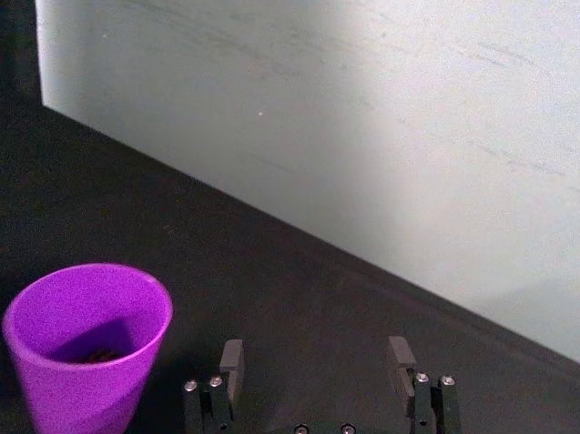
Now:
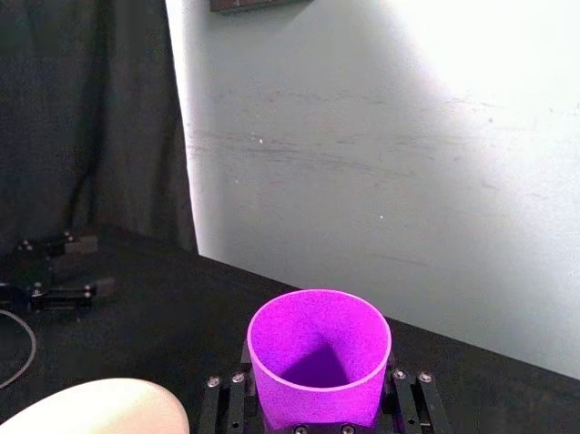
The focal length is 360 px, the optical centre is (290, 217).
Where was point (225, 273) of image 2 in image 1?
[61, 126]
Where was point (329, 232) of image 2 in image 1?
[204, 120]
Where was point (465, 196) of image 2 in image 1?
[343, 109]
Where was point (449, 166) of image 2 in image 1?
[336, 73]
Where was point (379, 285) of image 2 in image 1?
[245, 185]
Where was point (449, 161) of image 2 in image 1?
[337, 68]
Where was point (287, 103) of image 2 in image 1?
out of view
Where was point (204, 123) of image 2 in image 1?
out of view
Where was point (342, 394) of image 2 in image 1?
moved
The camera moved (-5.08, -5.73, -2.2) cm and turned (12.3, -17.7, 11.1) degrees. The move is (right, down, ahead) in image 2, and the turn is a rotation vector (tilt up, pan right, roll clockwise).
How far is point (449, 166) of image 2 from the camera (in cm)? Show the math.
Same point in image 1: (336, 73)
Lens distortion: small
Corrected for the turn = (336, 73) rotated by (-12.3, 17.7, -11.1) degrees = (427, 132)
Shift in y = 132 − 166 = -34 px
Pixels from centre = 132 − 217 = -85 px
Depth = (focal length × move down − pixels from centre × move ahead) ÷ shift = (360 × (-5.73) − (-85) × (-2.2)) ÷ (-34) = (-2062.8 − 187) ÷ (-34) = -2249.8 ÷ (-34) = 66.2 cm
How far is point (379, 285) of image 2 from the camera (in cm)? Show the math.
Same point in image 1: (245, 185)
Lens distortion: small
Corrected for the turn = (245, 185) rotated by (-12.3, 17.7, -11.1) degrees = (359, 261)
Shift in y = 261 − 285 = -24 px
Pixels from centre = 261 − 217 = 44 px
Depth = (focal length × move down − pixels from centre × move ahead) ÷ shift = (360 × (-5.73) − 44 × (-2.2)) ÷ (-24) = (-2062.8 − (-96.8)) ÷ (-24) = -1966 ÷ (-24) = 81.9 cm
